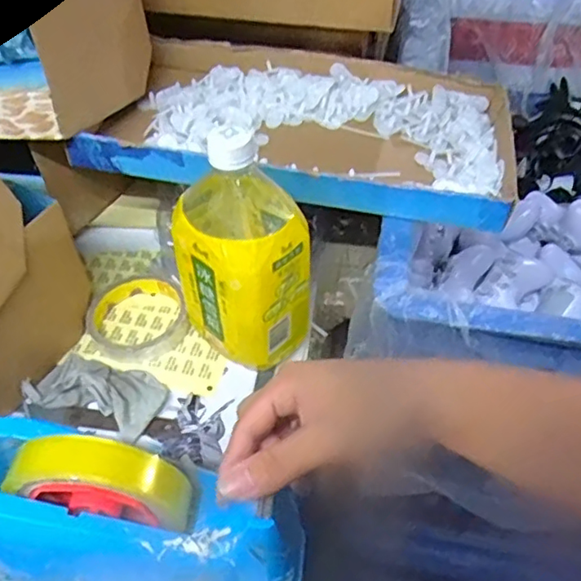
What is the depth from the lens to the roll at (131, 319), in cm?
51.9
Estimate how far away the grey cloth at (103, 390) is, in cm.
47.1
